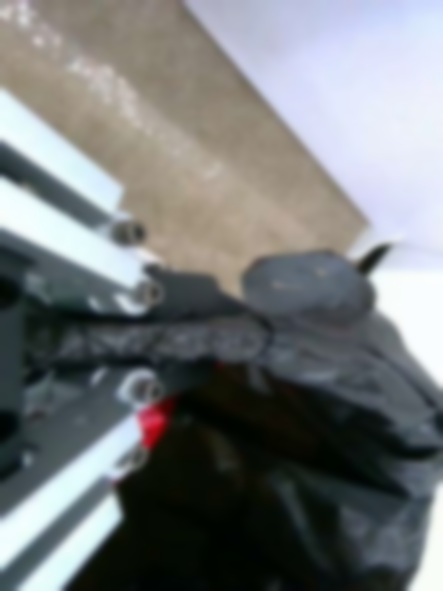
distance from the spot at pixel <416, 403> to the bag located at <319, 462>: 7.6cm
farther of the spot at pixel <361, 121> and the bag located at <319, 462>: the spot at pixel <361, 121>
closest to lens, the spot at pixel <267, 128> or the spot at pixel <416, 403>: the spot at pixel <416, 403>
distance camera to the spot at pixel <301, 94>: 59.4cm
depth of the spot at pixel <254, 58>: 55.9cm
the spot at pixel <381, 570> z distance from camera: 15.6cm
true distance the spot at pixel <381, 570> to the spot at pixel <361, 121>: 67.9cm
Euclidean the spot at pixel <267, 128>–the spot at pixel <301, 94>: 11.6cm
